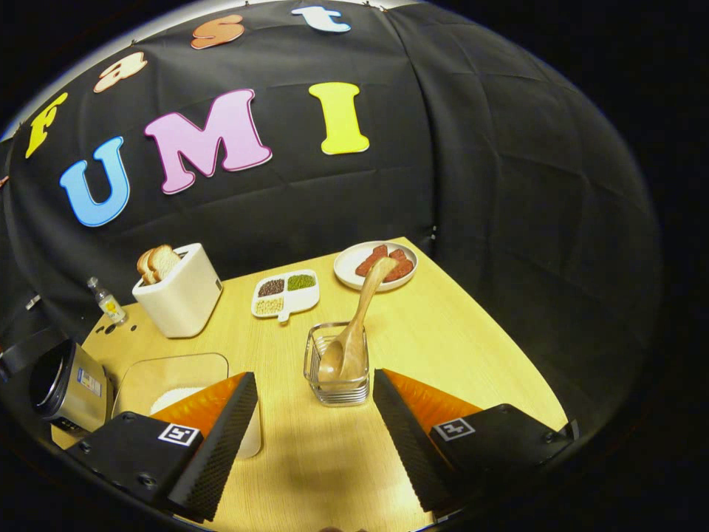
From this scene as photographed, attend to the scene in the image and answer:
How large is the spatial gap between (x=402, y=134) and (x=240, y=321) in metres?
0.846

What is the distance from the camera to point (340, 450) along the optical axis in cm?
20.7

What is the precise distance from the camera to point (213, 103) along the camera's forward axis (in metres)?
0.443

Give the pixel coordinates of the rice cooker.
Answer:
[62, 389]

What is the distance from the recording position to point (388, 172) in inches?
30.58

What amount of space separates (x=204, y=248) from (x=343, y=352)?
630 mm

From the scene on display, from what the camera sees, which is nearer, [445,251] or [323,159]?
[323,159]

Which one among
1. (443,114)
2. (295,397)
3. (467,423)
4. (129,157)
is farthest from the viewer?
(443,114)

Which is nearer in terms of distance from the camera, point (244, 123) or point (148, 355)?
point (148, 355)

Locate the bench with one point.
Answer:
(466, 355)

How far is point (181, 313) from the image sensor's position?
387 mm

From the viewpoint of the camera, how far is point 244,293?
0.563 m

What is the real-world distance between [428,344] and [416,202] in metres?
0.679

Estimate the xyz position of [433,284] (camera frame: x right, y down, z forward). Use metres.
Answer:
(0.176, 0.043, 0.501)

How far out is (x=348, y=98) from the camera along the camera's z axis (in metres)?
0.597

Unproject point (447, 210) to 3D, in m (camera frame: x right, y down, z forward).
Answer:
(0.381, -0.246, 0.877)

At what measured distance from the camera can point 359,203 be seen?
2.593ft

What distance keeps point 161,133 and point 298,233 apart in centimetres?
60.8

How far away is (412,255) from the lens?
581mm
